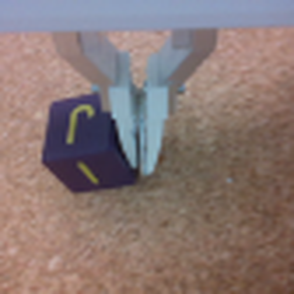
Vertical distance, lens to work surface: 16 cm.
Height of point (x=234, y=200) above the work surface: 0 cm.
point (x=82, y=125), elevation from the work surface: 4 cm.
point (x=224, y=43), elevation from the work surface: 0 cm.
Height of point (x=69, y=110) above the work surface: 4 cm.
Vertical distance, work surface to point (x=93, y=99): 4 cm.
